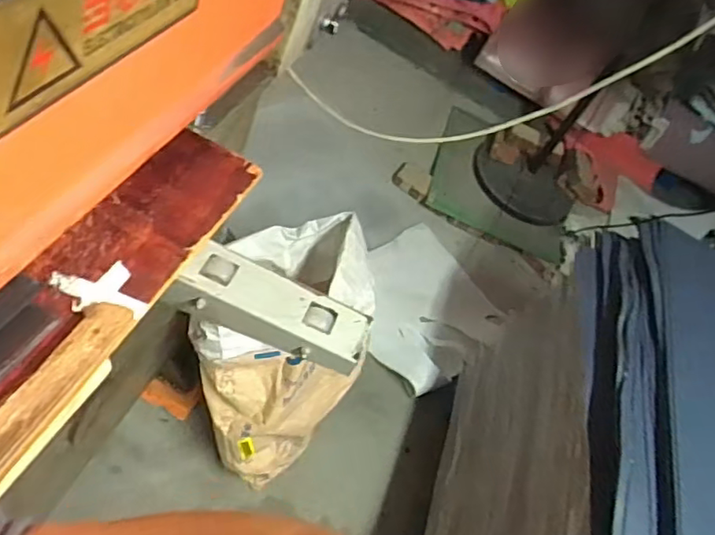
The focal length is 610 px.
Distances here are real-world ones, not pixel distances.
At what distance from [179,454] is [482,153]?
5.133 feet

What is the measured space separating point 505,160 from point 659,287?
127.4cm

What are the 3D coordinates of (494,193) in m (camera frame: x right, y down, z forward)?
(0.528, -0.283, 2.324)

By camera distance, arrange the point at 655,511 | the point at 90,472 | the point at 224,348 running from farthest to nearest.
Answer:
the point at 90,472, the point at 224,348, the point at 655,511

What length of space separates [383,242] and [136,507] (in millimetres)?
1078

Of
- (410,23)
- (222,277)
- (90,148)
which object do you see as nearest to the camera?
(90,148)

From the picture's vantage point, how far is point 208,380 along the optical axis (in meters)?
1.252

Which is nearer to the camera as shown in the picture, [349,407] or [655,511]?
[655,511]

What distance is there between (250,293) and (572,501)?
0.612 meters

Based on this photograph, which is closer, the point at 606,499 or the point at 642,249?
the point at 606,499

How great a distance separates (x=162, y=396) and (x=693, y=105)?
2379 millimetres

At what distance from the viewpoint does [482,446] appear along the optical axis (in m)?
1.415

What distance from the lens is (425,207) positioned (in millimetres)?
2208

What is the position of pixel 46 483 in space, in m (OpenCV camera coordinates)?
(-0.515, 0.358, 1.004)

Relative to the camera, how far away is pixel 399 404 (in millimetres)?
1629

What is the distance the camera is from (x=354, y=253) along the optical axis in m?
1.235

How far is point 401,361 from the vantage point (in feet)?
6.054

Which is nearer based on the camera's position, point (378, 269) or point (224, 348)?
point (224, 348)

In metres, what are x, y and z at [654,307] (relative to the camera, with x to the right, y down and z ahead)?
(0.528, 0.071, 1.076)

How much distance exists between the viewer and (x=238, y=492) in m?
1.428

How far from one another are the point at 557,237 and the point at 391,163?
0.658 metres

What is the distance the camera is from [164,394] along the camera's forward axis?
57.29 inches

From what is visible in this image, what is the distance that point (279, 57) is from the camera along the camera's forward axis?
3.005ft
